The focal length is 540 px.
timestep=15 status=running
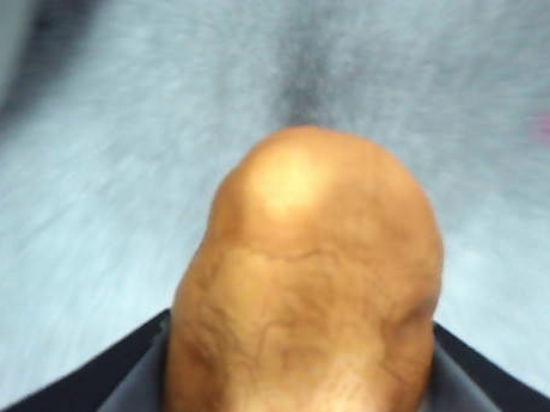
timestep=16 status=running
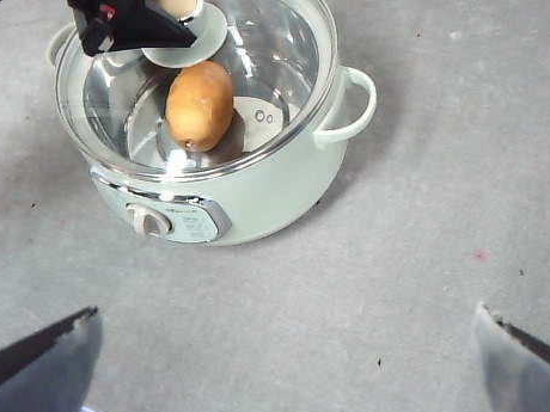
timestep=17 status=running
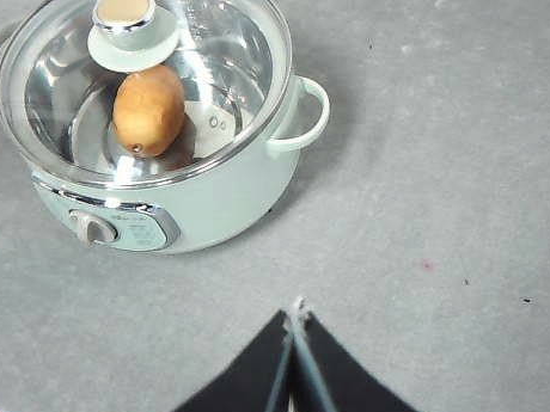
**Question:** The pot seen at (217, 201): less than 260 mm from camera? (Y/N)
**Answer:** N

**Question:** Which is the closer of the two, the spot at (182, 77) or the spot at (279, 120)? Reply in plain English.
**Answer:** In the depth comparison of the spot at (182, 77) and the spot at (279, 120), the closer one is the spot at (279, 120).

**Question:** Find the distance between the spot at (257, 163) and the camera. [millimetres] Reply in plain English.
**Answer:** Relative to the camera, the spot at (257, 163) sits at a depth of 429 mm.

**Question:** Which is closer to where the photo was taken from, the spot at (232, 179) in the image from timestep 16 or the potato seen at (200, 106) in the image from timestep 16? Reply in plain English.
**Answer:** Checking the spot at (232, 179) in the image from timestep 16 against the potato seen at (200, 106) in the image from timestep 16, the one with less depth is the spot at (232, 179) in the image from timestep 16.

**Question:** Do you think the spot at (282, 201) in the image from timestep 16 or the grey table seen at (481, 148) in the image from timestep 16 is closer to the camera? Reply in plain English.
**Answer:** The nearer to the camera, of the spot at (282, 201) in the image from timestep 16 and the grey table seen at (481, 148) in the image from timestep 16, is the spot at (282, 201) in the image from timestep 16.

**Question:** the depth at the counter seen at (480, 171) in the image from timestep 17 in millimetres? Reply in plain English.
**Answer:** Looking through the camera, the counter seen at (480, 171) in the image from timestep 17 is about 533 mm away.

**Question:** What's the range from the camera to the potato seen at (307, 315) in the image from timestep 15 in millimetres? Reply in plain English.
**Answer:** The picture puts the potato seen at (307, 315) in the image from timestep 15 at a depth of 86 mm.

